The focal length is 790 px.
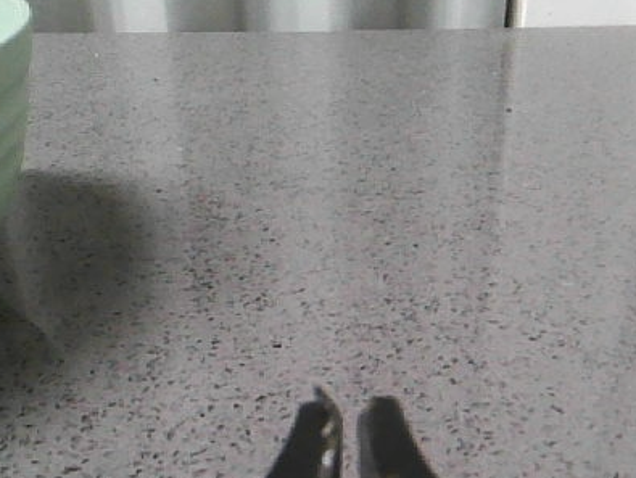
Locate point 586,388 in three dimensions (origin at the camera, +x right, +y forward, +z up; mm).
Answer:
(81, 235, -45)

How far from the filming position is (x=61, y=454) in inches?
8.46

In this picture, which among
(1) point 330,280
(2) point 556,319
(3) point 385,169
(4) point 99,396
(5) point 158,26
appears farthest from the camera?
(5) point 158,26

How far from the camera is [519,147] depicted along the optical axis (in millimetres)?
407

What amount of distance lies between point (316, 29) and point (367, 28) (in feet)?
0.143

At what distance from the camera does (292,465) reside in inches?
3.66

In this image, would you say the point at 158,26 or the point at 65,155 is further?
the point at 158,26

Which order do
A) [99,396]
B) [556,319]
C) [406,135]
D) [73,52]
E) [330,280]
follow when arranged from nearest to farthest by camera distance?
[99,396]
[556,319]
[330,280]
[406,135]
[73,52]

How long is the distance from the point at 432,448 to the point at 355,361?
4.4 centimetres

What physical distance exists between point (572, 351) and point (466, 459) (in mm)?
63

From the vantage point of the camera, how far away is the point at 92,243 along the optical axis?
0.321m

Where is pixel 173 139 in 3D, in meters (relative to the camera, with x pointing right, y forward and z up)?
(-0.077, 0.424, 0.053)

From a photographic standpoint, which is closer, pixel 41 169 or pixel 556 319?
pixel 556 319

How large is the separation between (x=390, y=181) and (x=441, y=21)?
325 mm

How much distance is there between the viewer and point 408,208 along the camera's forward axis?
1.134 ft

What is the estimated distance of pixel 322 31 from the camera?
0.645 metres

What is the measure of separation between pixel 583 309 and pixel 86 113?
12.17 inches

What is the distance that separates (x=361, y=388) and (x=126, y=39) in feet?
1.477

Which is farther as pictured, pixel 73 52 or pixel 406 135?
pixel 73 52

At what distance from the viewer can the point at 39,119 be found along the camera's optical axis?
452 mm

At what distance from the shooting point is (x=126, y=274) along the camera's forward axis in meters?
0.298

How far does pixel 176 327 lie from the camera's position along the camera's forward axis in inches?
10.51

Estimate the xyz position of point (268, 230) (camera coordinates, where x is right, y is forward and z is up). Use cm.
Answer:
(-2.1, 32.9, 0.3)
